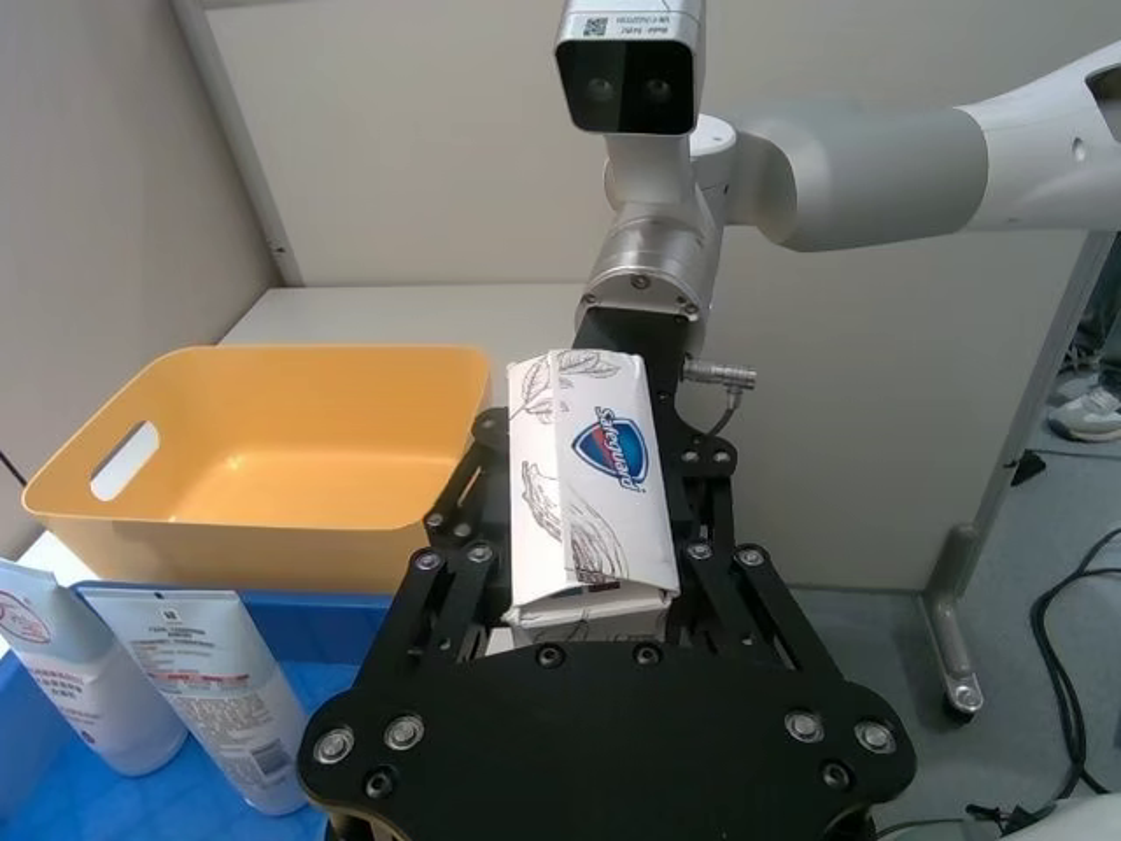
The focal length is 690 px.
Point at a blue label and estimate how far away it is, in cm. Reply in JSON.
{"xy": [613, 445], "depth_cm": 15.9}
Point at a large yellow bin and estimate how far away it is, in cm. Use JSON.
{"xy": [298, 468], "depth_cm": 56.4}
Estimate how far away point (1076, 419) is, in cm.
150.6
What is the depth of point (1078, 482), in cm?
141.9
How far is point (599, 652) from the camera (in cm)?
12.3
